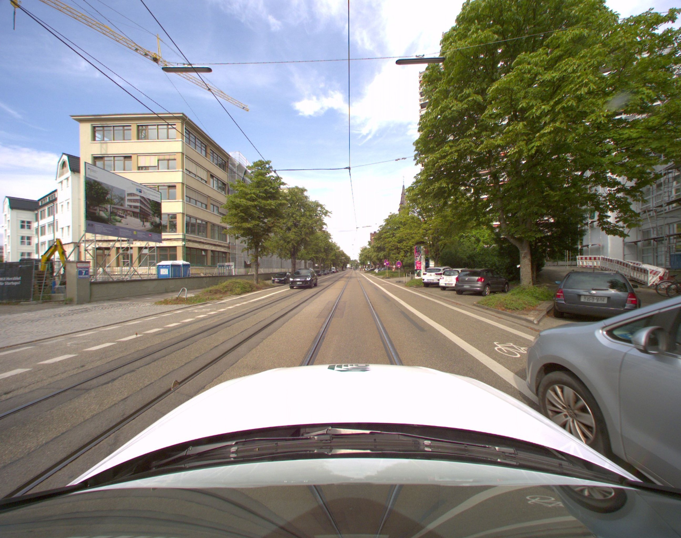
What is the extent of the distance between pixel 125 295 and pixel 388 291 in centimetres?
1529

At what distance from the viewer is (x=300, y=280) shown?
20.6 meters

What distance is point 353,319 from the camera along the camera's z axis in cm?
763

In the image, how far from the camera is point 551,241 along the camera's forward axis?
1577 cm

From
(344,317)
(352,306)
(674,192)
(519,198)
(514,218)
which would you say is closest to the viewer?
(344,317)

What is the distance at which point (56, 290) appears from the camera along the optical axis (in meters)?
14.6

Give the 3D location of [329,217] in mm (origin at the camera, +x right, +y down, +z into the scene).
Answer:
(-2218, -6727, 34865)

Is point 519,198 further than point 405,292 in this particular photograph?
No

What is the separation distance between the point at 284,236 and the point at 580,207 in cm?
2757

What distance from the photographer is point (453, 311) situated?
9083 millimetres

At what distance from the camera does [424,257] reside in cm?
2731

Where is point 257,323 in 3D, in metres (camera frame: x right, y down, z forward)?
(-2.49, 1.56, 7.17)

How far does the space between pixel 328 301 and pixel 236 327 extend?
217 inches

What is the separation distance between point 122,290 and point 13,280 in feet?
13.2

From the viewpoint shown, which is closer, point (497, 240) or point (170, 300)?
point (170, 300)

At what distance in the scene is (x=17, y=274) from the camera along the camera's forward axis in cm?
1204

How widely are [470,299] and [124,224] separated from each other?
1933 centimetres

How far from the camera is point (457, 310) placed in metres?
9.17

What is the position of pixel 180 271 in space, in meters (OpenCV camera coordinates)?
(-13.24, 0.29, 20.45)

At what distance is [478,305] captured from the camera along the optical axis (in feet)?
32.3

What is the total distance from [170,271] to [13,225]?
8150 cm

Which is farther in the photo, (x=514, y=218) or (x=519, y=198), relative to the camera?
(x=514, y=218)

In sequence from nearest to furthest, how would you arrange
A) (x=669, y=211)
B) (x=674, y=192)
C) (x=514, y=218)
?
(x=514, y=218), (x=669, y=211), (x=674, y=192)
